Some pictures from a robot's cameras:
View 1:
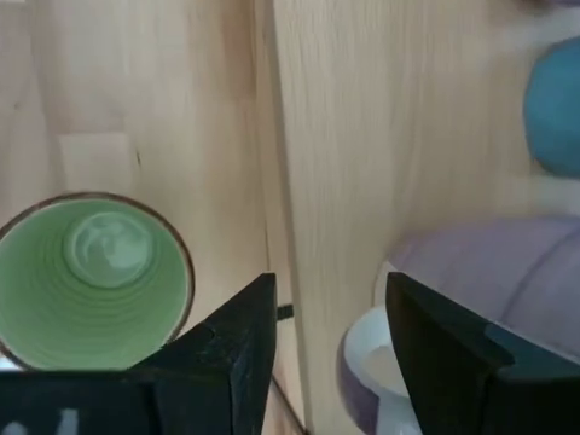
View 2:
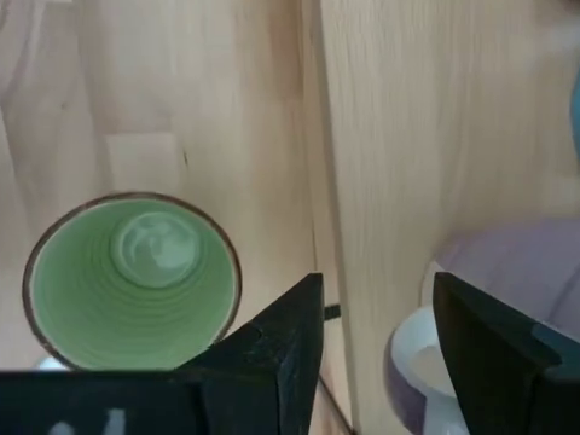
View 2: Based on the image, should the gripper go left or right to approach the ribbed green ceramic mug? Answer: Left
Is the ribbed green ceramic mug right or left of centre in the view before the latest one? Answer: Left
